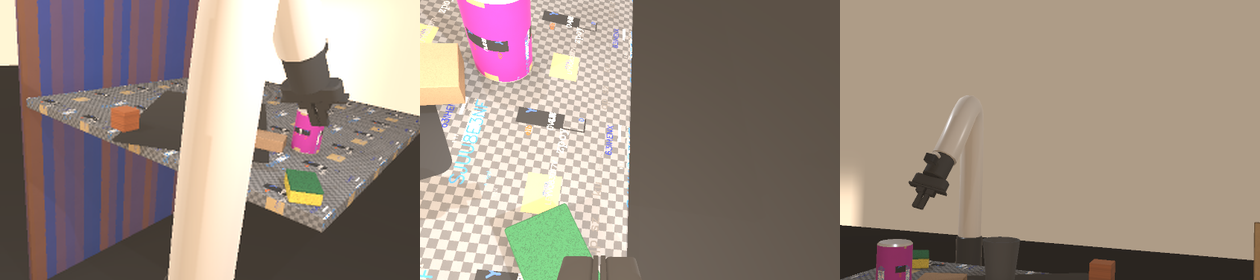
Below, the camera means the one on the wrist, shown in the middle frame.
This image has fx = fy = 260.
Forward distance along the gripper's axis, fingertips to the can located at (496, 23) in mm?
Around 170 mm.
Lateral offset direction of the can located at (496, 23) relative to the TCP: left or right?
Left.
